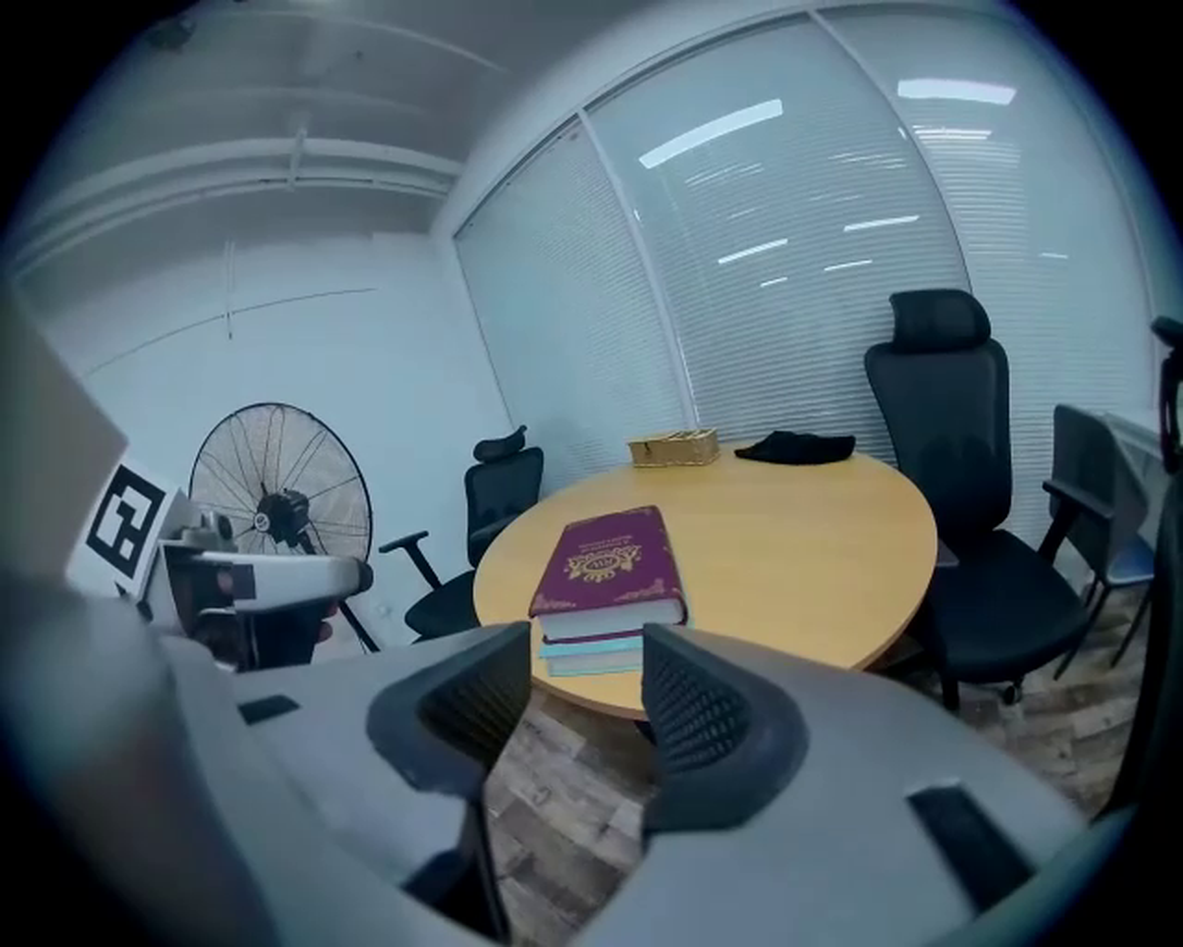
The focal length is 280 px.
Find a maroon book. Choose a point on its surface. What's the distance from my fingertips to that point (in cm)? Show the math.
Where the fingertips would meet: pixel (574, 616), depth ≈ 10.7 cm
Maroon book: pixel (610, 579), depth ≈ 29.1 cm
Forward = object depth − fingertip depth = 29.1 − 10.7 = 18.4 cm
Right of the fingertips ≈ 2.7 cm
Down from the fingertips ≈ 4.9 cm
Total distance = √(forward² + right² + down²) = √(18.4² + 2.7² + 4.9²) = 19.2 cm
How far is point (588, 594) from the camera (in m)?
0.276
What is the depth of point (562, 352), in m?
1.227
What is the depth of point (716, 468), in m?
0.740
